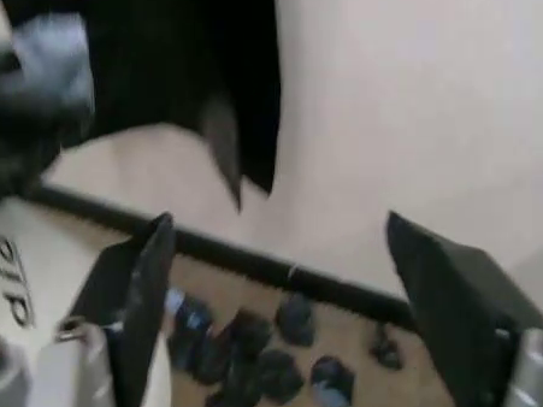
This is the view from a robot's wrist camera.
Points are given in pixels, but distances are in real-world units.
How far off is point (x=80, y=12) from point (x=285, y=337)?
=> 0.435 meters
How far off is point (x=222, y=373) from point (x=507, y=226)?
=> 0.401 meters
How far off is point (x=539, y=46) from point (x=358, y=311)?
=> 0.363 meters
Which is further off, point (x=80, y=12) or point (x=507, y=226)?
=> Point (x=507, y=226)
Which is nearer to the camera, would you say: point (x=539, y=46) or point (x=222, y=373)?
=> Point (x=539, y=46)
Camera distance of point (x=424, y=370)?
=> 0.594 meters
